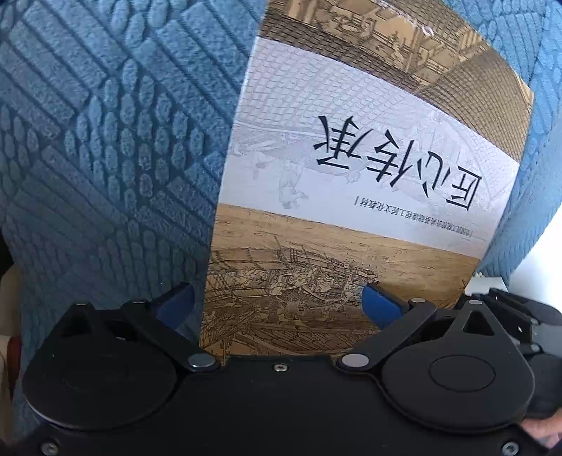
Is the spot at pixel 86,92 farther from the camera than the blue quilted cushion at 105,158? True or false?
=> false
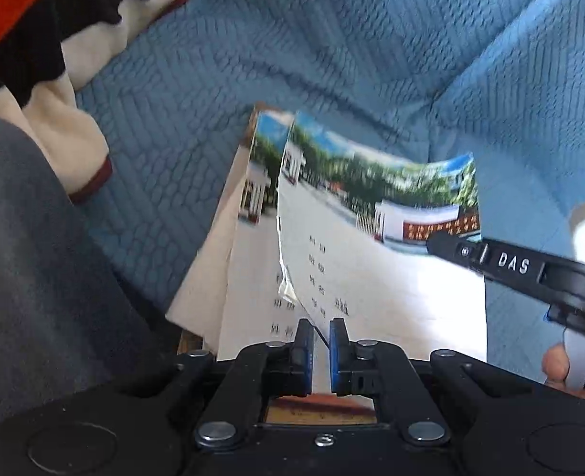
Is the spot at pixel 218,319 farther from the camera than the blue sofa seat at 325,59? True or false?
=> false
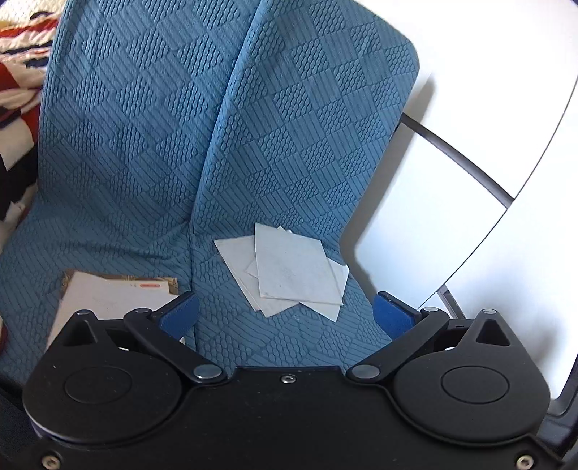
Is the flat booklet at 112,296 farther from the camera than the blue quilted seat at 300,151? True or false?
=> false
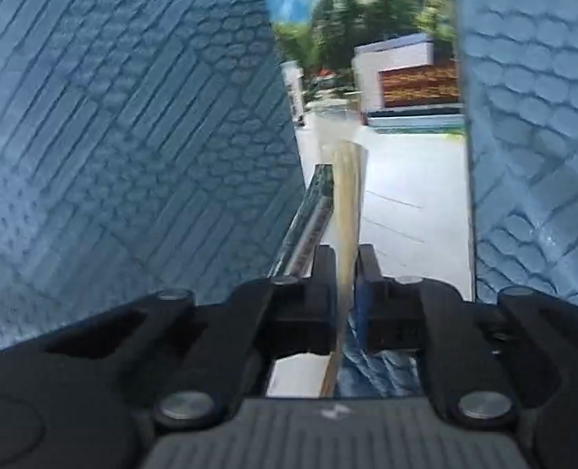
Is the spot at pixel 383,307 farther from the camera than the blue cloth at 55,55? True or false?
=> false
